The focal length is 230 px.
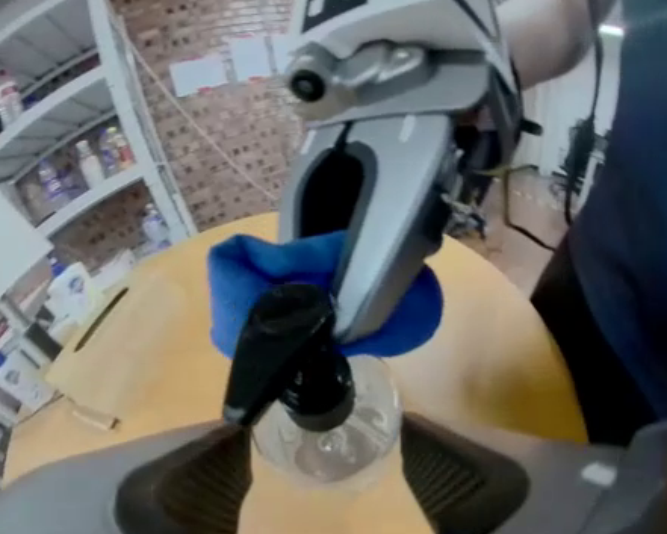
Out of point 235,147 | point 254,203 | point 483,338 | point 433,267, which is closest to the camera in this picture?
point 483,338

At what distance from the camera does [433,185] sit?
9.1 cm

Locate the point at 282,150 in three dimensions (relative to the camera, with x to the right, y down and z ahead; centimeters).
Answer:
(-33.6, -80.0, 148.0)

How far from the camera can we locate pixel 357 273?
3.96 inches

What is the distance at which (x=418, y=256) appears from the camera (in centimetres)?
10.5

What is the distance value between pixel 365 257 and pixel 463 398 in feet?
0.58

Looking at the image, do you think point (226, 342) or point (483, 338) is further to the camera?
point (483, 338)

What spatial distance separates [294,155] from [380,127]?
162.2cm

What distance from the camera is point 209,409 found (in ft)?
0.63

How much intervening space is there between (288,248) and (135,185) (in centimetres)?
158.0

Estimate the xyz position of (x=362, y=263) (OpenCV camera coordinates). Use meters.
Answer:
(0.013, -0.001, 0.100)

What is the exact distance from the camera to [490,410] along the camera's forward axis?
15.7 cm

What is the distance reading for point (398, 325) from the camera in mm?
121

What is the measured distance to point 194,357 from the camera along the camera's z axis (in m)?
0.25

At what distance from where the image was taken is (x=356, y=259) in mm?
103

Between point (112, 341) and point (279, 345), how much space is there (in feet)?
0.96

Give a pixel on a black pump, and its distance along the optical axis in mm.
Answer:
(309, 406), 72 mm

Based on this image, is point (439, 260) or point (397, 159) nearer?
point (397, 159)
